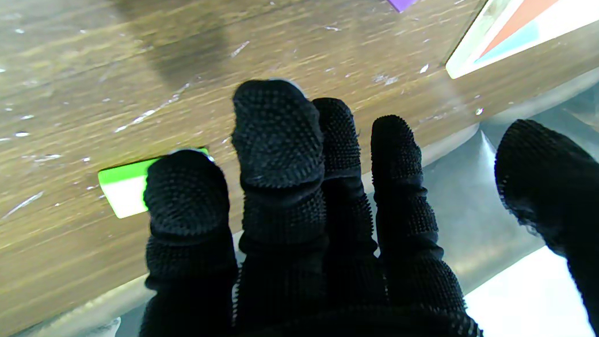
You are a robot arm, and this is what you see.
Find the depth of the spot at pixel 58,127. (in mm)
121mm

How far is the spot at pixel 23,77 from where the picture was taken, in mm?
96mm

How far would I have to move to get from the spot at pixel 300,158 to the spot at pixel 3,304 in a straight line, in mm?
347mm

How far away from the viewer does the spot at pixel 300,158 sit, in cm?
6.6cm

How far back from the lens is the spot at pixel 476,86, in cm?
30.2cm

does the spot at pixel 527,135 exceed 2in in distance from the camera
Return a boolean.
True

